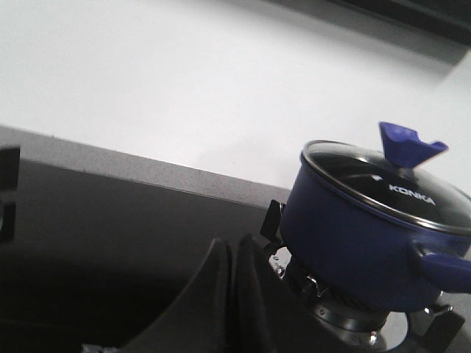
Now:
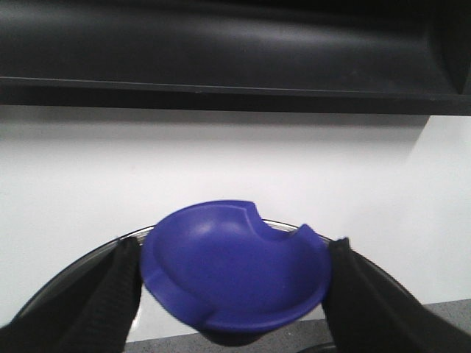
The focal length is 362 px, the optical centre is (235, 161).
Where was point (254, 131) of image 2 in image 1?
[323, 24]
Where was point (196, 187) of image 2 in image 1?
[268, 57]
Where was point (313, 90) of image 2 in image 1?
out of view
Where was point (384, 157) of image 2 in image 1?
[417, 76]
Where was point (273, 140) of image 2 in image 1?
[335, 36]
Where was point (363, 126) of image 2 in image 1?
[408, 45]
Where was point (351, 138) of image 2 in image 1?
[396, 52]
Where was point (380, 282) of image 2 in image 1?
on the gripper
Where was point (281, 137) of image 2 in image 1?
[342, 35]
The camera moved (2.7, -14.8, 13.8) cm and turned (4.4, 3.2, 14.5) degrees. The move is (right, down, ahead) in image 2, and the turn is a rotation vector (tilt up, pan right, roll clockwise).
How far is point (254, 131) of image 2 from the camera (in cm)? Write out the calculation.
Same point in image 1: (323, 24)
Lens distortion: small
Without the rotation = (323, 24) rotated by (-4.4, -3.2, -14.5) degrees = (268, 41)
Parallax in y = 41 - 131 = -90 px
Pixels from centre = 41 - 161 = -120 px
Depth = (focal length · move down - pixels from centre · move ahead) / parallax = (362 · (-14.8) - (-120) · 13.8) / (-90) = (-5357.6 - (-1656)) / (-90) = -3701.6 / (-90) = 41.1 cm
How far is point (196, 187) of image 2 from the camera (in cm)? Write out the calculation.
Same point in image 1: (268, 57)
Lens distortion: small
Without the rotation = (268, 57) rotated by (-4.4, -3.2, -14.5) degrees = (224, 84)
Parallax in y = 84 - 187 = -103 px
Pixels from centre = 84 - 161 = -77 px
Depth = (focal length · move down - pixels from centre · move ahead) / parallax = (362 · (-14.8) - (-77) · 13.8) / (-103) = (-5357.6 - (-1062.6)) / (-103) = -4295 / (-103) = 41.7 cm
